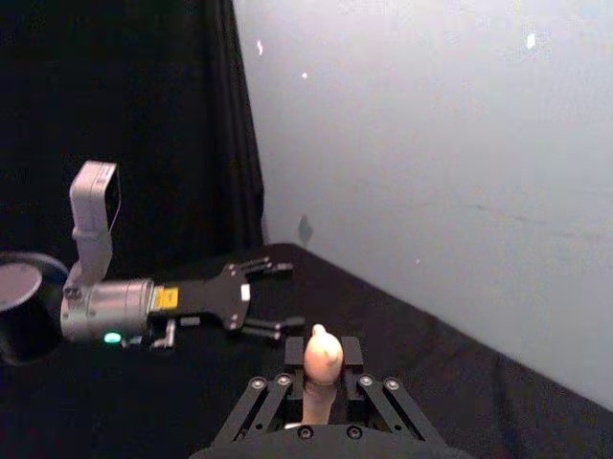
Q1. Work out whether the spot at (28, 21) or the spot at (16, 272) is the more distant one.
A1. the spot at (28, 21)

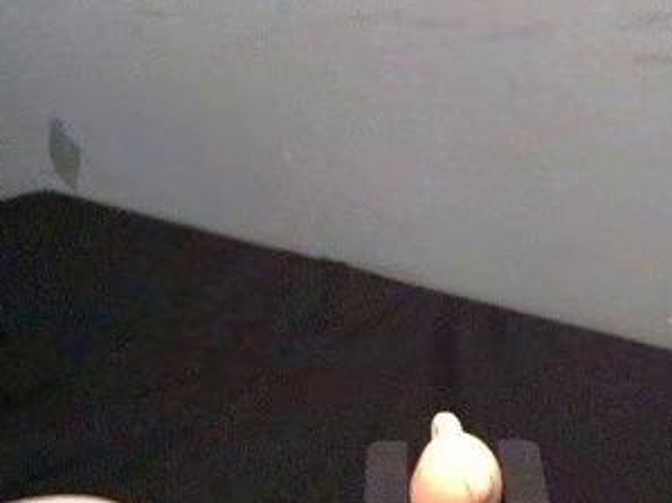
Q2. Work out whether the spot at (77, 23) or the spot at (475, 286) is the more distant one.
A2. the spot at (77, 23)

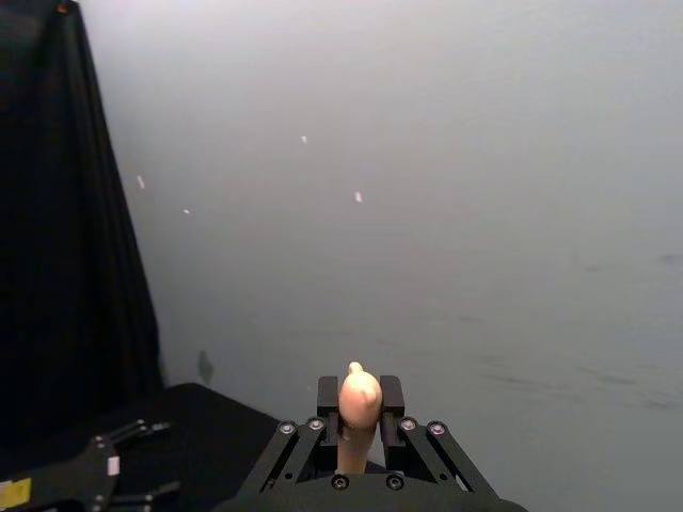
Q3. Work out whether the spot at (57, 24) or the spot at (681, 396) is the more distant one.
A3. the spot at (57, 24)

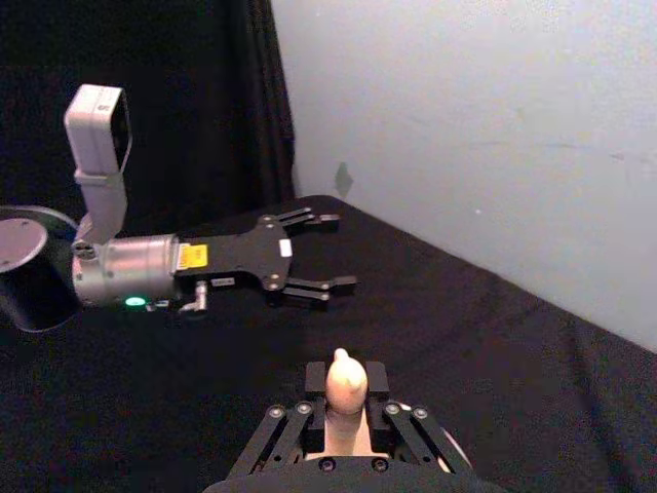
Q4. Work out whether the spot at (129, 105) or the spot at (383, 438) is the more distant one.
A4. the spot at (129, 105)

